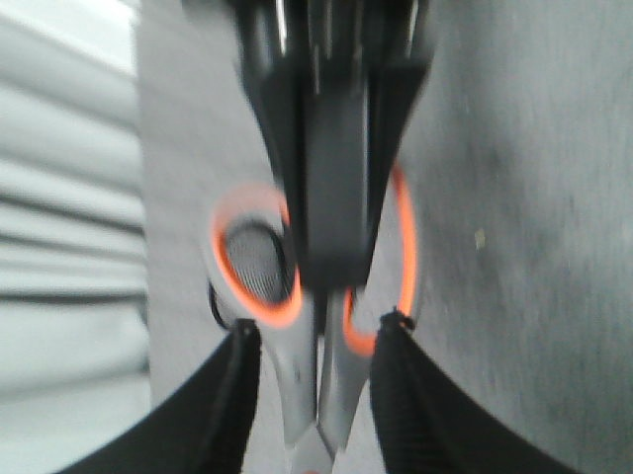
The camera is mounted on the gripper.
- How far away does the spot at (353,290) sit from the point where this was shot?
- 16.8 cm
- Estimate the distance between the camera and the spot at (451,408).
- 7.9 cm
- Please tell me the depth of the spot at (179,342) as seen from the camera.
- 59.3 cm
